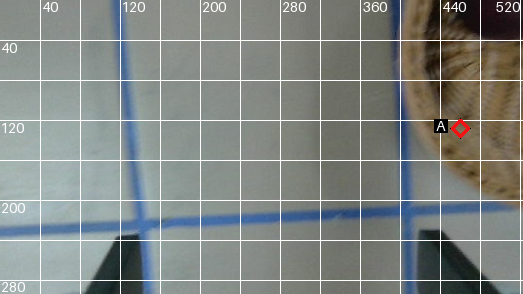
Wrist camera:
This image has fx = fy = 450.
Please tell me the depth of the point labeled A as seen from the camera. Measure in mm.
roughly 377 mm

